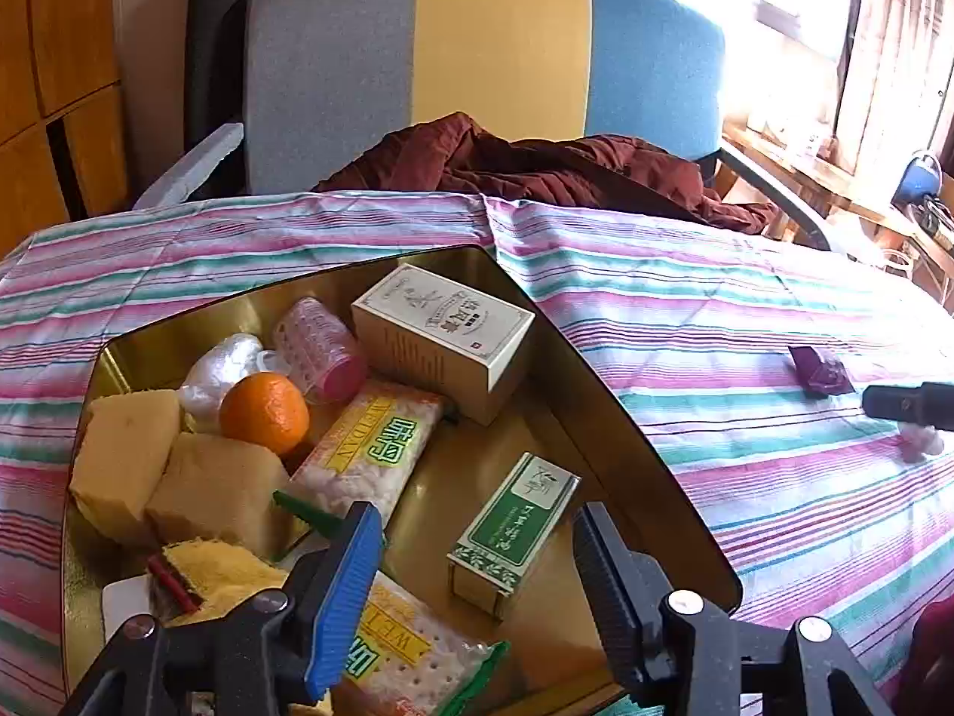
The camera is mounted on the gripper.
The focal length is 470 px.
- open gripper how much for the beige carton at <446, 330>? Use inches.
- roughly 2.6 inches
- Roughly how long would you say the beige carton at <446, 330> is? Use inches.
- roughly 4.3 inches
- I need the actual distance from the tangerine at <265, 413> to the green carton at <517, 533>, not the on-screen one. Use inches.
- roughly 5.4 inches
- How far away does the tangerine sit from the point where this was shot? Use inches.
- roughly 8.7 inches
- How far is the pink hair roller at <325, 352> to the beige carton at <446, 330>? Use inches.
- roughly 2.9 inches
